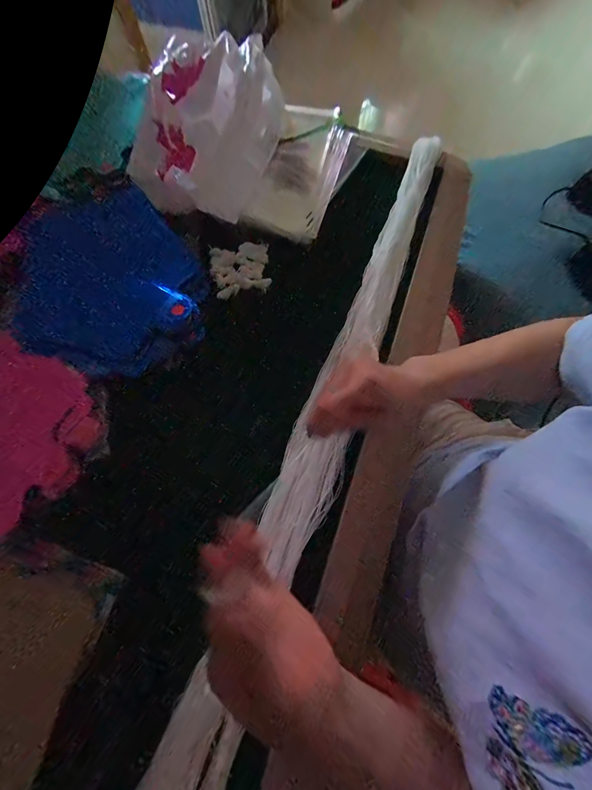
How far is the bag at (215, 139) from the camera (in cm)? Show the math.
Endpoints: (224, 31), (224, 221)
Physical size: about 24.7 cm
Size in the image = 221 - 31 = 190 px
Focal length: about 320 px
Depth = focal length * physical size / size in the image = 320 * 24.7 / 190 = 41.6 cm
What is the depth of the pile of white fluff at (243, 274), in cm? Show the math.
Endpoints: (209, 271), (268, 261)
Physical size: about 8.0 cm
Size in the image = sqrt((268 - 209)^2 + (271 - 261)^2) = 60 px
Depth = focal length * physical size / size in the image = 320 * 8.0 / 60 = 42.7 cm
